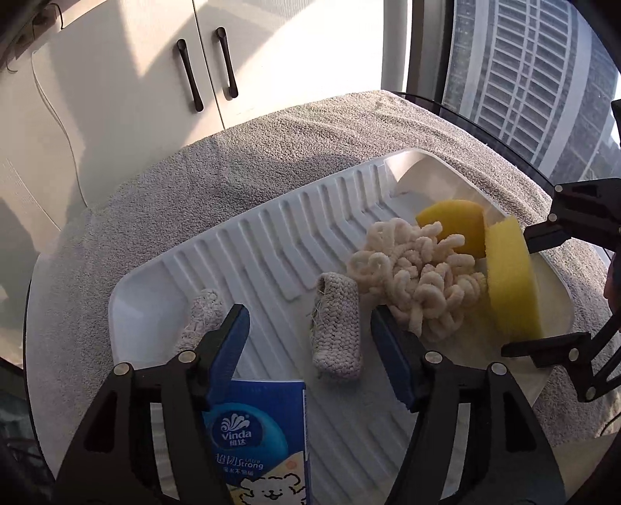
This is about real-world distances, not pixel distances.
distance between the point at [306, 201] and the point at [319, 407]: 127 mm
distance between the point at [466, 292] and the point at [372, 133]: 222 mm
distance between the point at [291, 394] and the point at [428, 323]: 75 mm
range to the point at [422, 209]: 180 mm
